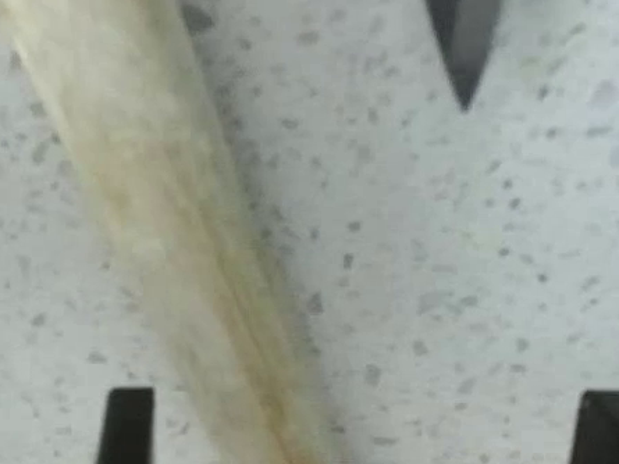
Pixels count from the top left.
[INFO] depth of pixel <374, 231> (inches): 7
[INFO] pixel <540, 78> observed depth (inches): 6
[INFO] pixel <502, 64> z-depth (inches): 6
